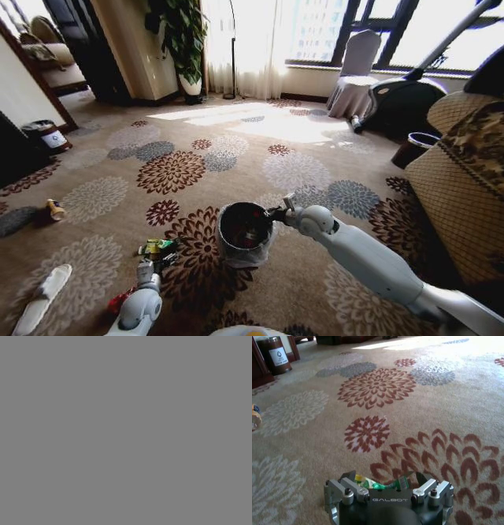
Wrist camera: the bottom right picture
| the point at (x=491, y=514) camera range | 12.4 inches |
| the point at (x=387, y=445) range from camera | 20.2 inches |
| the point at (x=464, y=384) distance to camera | 30.9 inches |
